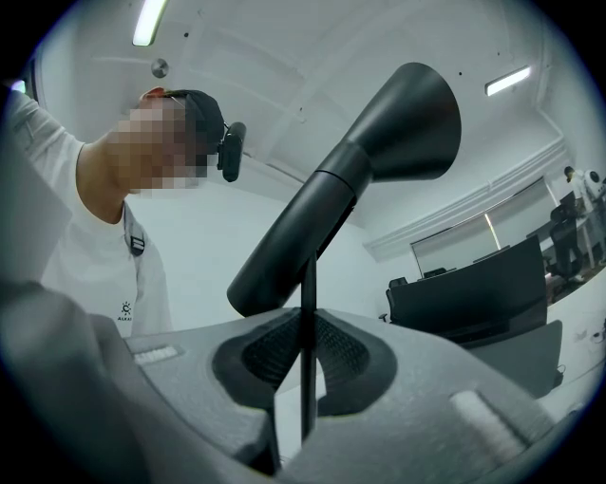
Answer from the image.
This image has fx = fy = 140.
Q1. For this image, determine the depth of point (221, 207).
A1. roughly 143.5cm

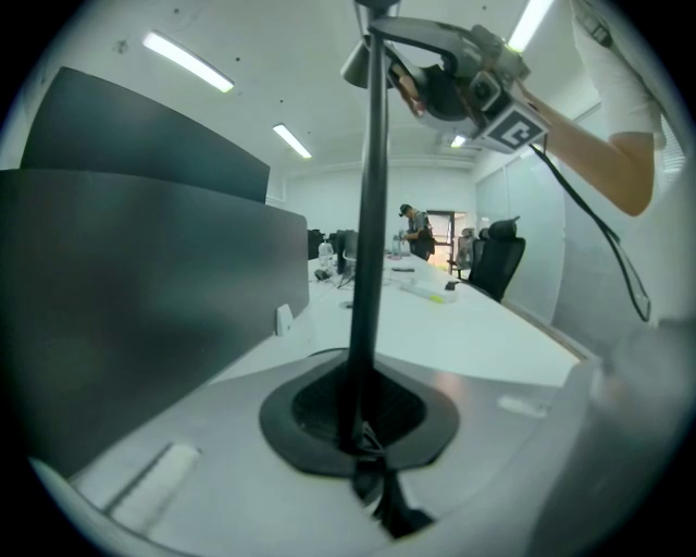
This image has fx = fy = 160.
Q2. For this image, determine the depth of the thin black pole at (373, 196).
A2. roughly 6.8cm

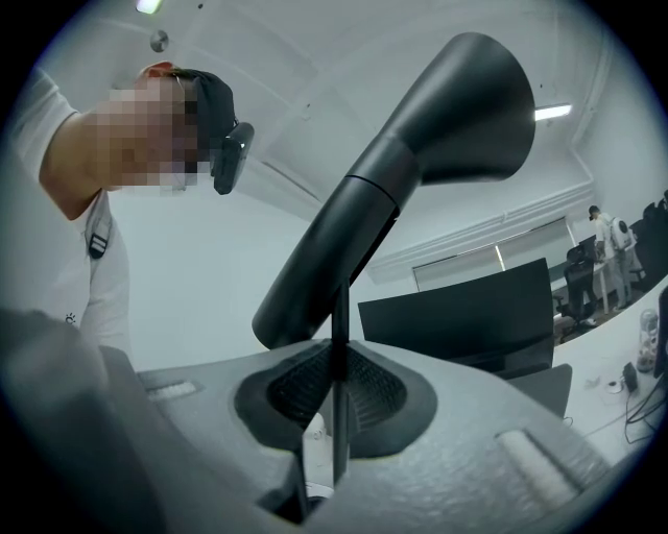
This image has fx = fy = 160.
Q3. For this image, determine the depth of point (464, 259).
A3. roughly 280.3cm

